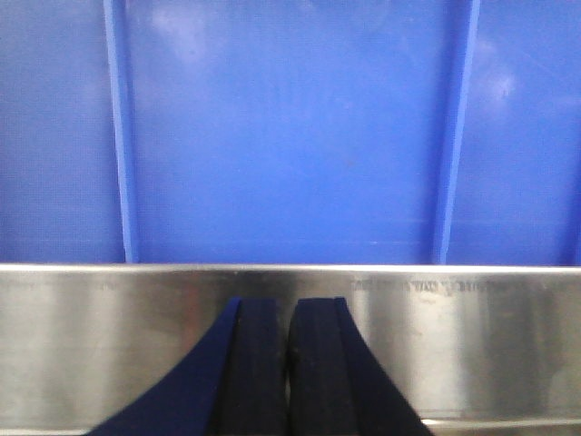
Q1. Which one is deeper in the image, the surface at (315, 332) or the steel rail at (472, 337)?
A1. steel rail at (472, 337)

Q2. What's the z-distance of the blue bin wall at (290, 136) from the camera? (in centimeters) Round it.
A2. 20

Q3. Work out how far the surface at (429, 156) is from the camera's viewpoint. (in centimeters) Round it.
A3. 20

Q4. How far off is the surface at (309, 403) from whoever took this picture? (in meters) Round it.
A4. 0.07

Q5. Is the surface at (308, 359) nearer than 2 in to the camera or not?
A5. No

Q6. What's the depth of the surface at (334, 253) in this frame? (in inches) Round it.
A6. 8

